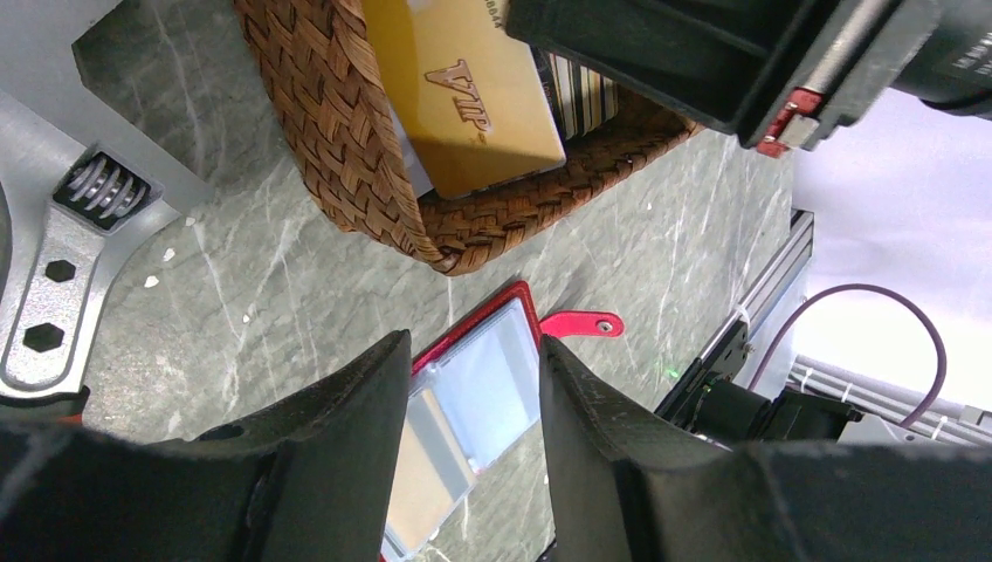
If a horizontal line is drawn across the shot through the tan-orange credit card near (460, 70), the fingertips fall below it.
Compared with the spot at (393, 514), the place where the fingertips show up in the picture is higher.
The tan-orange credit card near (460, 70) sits 10 centimeters from the gripper's fingertips.
